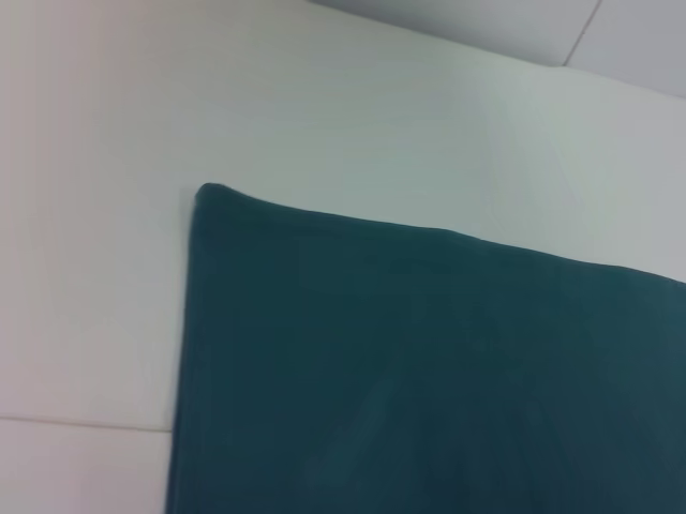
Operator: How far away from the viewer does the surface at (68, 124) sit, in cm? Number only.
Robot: 42.8
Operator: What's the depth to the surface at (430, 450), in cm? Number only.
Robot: 31.6
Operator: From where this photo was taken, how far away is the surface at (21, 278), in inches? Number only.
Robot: 12.8
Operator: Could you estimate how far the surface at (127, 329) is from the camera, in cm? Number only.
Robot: 32.0
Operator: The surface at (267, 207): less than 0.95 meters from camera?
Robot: yes
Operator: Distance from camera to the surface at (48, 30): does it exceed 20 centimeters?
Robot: yes
